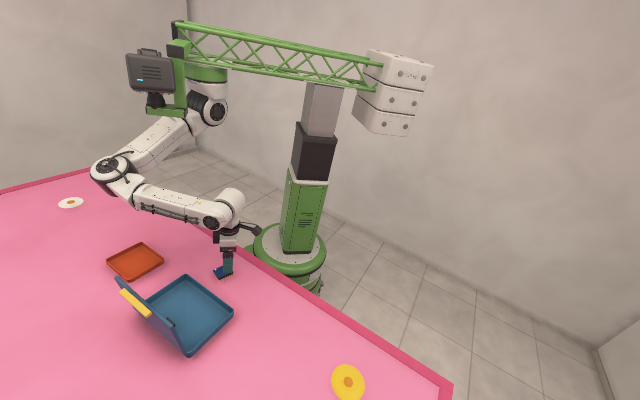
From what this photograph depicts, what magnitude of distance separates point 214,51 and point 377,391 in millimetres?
2883

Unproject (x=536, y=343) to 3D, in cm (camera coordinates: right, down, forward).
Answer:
(146.6, 97.2, 182.2)

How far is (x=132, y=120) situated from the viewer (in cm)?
245.4

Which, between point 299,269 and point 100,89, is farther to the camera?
point 100,89

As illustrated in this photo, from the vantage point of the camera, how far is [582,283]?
175.4cm

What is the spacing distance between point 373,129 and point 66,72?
231.0 cm

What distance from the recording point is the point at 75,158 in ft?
7.23

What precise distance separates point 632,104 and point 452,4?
3.428ft

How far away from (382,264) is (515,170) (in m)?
1.12

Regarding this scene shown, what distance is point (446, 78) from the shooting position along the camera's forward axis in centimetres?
169.4

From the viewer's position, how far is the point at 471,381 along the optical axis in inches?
59.92

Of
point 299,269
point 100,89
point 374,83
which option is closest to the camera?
point 374,83

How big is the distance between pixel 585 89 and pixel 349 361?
1.78m

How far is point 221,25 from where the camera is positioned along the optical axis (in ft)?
7.84

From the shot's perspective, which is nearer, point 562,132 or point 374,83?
point 374,83

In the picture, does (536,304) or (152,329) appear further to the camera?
(536,304)

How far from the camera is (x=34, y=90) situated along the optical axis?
1.84 meters

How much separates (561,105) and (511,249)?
3.157 feet

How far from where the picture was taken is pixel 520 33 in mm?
1445

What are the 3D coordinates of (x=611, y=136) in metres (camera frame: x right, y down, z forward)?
(1.541, -0.336, 1.423)

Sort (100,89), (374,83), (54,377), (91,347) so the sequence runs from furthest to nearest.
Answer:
(100,89) → (374,83) → (91,347) → (54,377)

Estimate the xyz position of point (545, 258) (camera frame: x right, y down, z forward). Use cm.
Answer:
(151.4, 39.3, 180.7)

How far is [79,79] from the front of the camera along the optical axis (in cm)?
201.4
